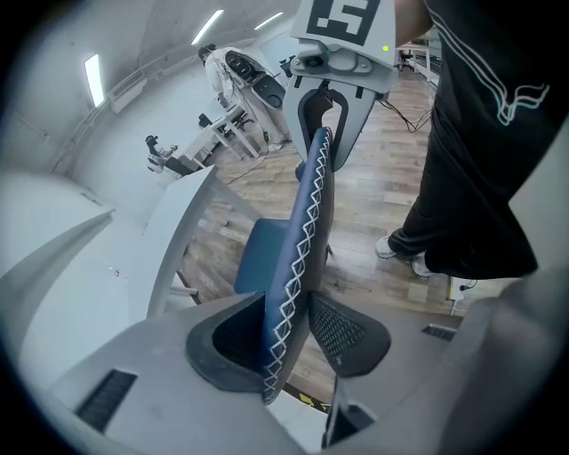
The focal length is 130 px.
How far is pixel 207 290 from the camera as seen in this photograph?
1251mm

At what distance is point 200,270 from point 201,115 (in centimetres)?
426.0

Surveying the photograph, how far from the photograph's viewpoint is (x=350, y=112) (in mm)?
104

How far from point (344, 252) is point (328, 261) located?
0.119 m

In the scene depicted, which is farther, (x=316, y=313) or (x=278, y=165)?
(x=278, y=165)

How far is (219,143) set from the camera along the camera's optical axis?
3.740 meters

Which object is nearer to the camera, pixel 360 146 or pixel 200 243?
pixel 360 146

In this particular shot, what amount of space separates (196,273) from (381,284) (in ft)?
6.194

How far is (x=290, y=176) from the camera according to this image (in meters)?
1.388

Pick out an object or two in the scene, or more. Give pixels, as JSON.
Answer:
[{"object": "backrest", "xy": [307, 241]}]

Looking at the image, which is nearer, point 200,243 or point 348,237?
point 348,237

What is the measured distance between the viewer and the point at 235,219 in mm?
1525

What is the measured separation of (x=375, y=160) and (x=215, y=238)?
190.3cm

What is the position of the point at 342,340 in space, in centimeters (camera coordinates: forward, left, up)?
(6.4, -3.4, -7.0)

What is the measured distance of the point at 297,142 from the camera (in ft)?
0.477

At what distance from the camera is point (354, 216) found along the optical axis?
889mm

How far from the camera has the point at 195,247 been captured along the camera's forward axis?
172.6 cm

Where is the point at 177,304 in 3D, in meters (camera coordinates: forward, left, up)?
(0.966, 1.052, -0.744)
